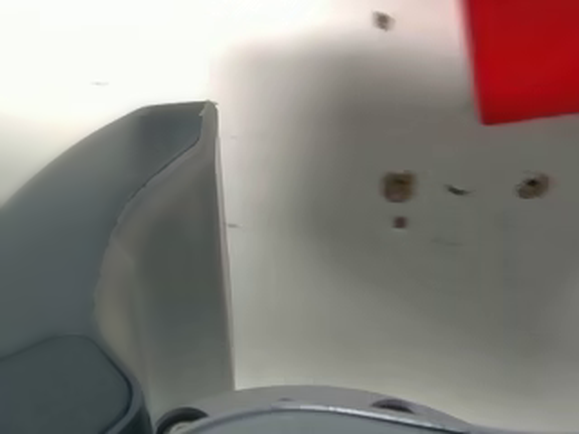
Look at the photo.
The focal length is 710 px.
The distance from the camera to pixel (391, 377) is 28.6 cm.
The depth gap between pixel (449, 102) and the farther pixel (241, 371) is 8.7 cm.
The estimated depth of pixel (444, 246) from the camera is 24.3 cm.
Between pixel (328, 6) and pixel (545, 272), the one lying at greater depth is pixel (545, 272).
